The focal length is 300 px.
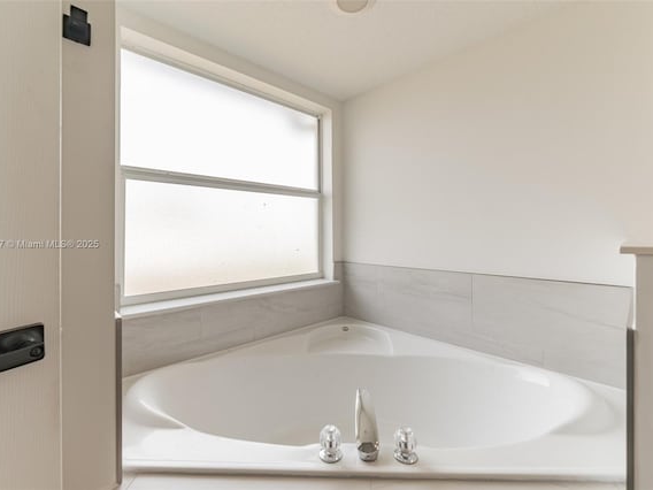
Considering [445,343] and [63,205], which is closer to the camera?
[63,205]

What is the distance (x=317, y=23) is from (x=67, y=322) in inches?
60.8

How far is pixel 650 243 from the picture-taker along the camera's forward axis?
0.79 m

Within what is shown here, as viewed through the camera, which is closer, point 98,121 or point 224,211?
point 98,121

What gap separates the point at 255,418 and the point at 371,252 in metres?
1.19

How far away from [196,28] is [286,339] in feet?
5.53

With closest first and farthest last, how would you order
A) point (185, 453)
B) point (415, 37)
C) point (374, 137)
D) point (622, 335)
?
point (185, 453), point (622, 335), point (415, 37), point (374, 137)

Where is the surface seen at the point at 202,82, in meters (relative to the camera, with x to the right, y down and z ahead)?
(-0.69, -0.91, 1.64)

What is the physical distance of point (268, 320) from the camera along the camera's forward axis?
1.74 m

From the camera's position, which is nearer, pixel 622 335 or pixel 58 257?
pixel 58 257

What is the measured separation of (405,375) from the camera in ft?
5.23

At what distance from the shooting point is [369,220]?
205 cm

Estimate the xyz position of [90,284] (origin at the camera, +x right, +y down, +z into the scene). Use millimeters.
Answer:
(-518, 87, 636)

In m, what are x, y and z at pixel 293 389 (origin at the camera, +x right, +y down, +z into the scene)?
(-0.18, 0.77, 1.57)

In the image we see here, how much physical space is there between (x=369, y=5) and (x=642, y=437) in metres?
1.68

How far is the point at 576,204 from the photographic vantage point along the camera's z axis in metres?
1.31

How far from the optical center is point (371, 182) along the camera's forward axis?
2038 millimetres

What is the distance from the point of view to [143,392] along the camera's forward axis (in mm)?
1136

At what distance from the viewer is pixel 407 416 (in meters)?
1.57

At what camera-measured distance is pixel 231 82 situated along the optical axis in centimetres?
175

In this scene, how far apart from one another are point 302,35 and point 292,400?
74.0 inches

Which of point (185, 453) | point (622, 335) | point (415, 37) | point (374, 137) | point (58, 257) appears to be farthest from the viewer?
point (374, 137)

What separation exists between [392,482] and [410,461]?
7cm
